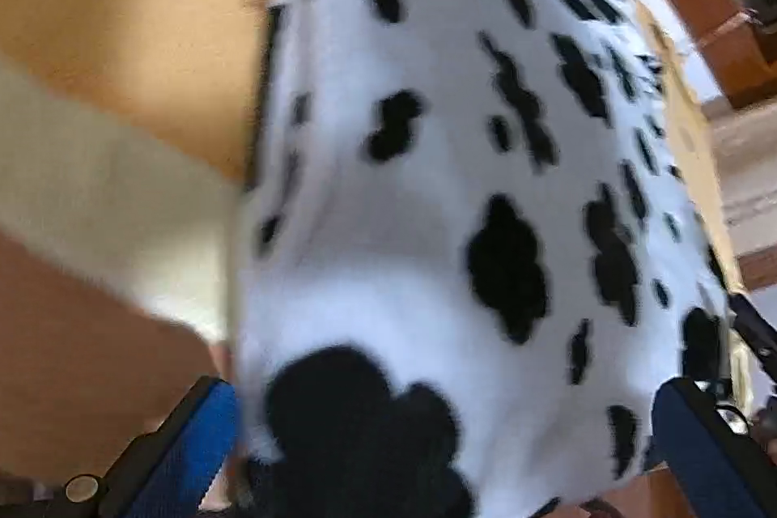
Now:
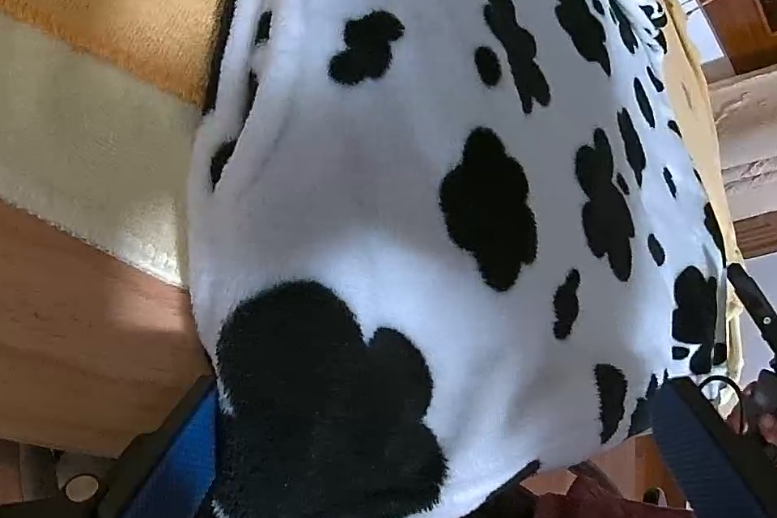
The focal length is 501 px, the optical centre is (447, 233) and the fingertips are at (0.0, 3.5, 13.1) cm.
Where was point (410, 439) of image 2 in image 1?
[440, 481]
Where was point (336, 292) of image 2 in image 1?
[373, 352]
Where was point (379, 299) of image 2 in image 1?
[411, 358]
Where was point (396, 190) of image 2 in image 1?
[426, 258]
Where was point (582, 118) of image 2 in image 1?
[587, 174]
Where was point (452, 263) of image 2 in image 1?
[476, 321]
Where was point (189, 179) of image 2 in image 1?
[236, 251]
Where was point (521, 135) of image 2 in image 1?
[534, 197]
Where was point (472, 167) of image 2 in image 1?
[491, 231]
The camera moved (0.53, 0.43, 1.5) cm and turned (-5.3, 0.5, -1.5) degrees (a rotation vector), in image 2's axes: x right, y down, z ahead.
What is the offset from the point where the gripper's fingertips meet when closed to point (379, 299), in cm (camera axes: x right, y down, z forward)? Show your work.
Same point in image 1: (411, 358)
Lens distortion: small
With the camera's turn undone = (411, 358) rotated by (5.3, -0.5, 1.5) degrees = (405, 309)
Parallax in x = 405 − 379 = 26 px
Pixels from centre = 405 − 447 = -42 px
Depth = (focal length × move right − pixels from centre × move ahead) ÷ parallax = (501 × 0.53 − (-42) × 1.5) ÷ 26 = (265.53 − (-63)) ÷ 26 = 328.53 ÷ 26 = 12.6 cm
Right of the camera = (x − centre x) × depth ÷ focal length = (379 − 447) × 12.6 ÷ 501 = -1.7 cm
Down from the camera = (y − centre y) × depth ÷ focal length = (299 − 233) × 12.6 ÷ 501 = 1.7 cm
From the fingertips = (right, down, depth) − fingertips = (-1.7, 1.7, 12.6) − (0.0, 3.5, 13.1) = (-1.7, -1.8, -0.5) cm
Between the fingers? maybe
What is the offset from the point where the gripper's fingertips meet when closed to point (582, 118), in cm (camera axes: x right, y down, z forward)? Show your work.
Same point in image 1: (587, 174)
Lens distortion: too large to triangulate
Depth ≈ 24.6 cm
Right of the camera ≈ 6.9 cm
Down from the camera ≈ -5.9 cm
From the fingertips = (right, down, depth) − fingertips = (6.9, -5.9, 24.6) − (0.0, 3.5, 13.1) = (6.9, -9.4, 11.5) cm
Between the fingers? no
